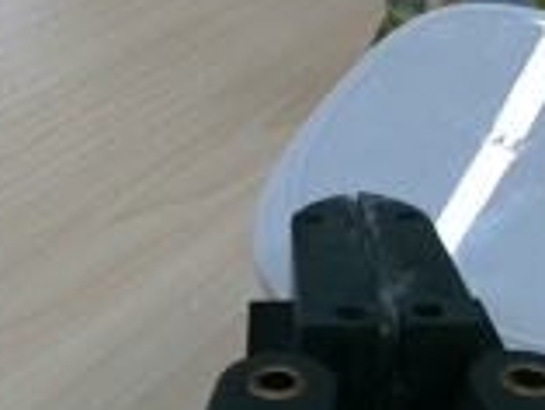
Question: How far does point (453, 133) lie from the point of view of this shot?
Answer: 15.5 centimetres

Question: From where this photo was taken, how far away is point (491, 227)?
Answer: 13.1 centimetres

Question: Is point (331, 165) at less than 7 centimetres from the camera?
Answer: no

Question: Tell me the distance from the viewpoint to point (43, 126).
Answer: 35.3 centimetres

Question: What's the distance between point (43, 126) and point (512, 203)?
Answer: 26.7 centimetres

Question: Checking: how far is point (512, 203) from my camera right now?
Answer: 13.4 centimetres

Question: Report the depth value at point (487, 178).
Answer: 14.2 centimetres

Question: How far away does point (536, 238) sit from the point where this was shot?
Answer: 12.6 centimetres

